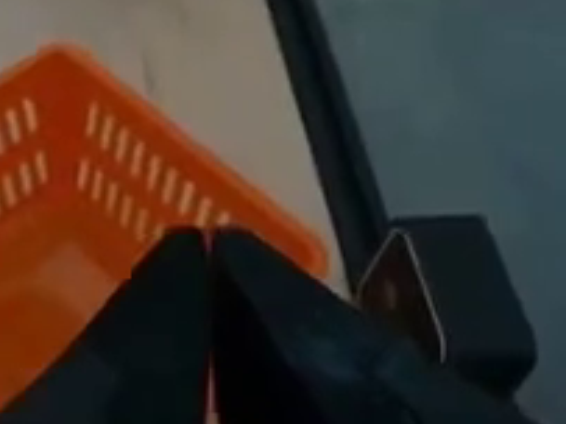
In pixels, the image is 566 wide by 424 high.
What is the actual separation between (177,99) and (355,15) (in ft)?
4.64

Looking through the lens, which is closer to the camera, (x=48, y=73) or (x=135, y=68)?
(x=48, y=73)

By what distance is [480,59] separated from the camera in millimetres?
1681

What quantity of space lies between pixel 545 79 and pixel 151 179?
1490 mm

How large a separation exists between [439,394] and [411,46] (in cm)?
166.1

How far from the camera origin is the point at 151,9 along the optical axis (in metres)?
0.38

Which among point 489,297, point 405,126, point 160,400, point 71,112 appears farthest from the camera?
point 405,126

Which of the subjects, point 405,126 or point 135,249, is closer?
point 135,249

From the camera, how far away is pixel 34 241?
30.5 cm

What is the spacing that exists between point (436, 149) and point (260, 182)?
123.9cm

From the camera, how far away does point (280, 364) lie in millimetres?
78

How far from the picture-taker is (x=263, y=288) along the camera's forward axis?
89mm

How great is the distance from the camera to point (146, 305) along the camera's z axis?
8.3cm

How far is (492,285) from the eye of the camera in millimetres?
260

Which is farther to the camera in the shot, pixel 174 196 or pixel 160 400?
pixel 174 196

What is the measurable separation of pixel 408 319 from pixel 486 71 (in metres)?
1.47

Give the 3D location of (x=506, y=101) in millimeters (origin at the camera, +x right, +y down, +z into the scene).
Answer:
(377, -194, 1630)

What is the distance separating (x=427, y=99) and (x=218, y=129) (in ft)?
4.26

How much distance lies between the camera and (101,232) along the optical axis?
1.014 ft

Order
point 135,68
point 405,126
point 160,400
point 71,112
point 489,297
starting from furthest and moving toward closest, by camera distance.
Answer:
point 405,126, point 135,68, point 71,112, point 489,297, point 160,400

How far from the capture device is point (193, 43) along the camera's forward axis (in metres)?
0.37

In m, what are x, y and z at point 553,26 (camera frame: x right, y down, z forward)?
(0.497, -0.351, 1.761)

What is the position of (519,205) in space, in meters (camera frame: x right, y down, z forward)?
(0.362, -0.015, 1.496)
